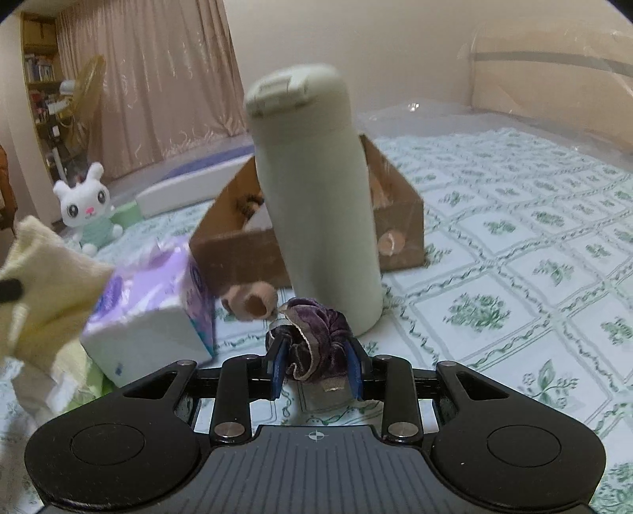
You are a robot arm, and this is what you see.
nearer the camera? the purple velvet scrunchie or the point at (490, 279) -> The purple velvet scrunchie
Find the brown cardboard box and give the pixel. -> (399, 222)
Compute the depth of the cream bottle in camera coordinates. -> Around 15.8 centimetres
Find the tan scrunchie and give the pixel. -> (249, 303)
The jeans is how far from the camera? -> I don't see the jeans anywhere in the frame.
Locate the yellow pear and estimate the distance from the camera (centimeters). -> There isn't a yellow pear in this view.
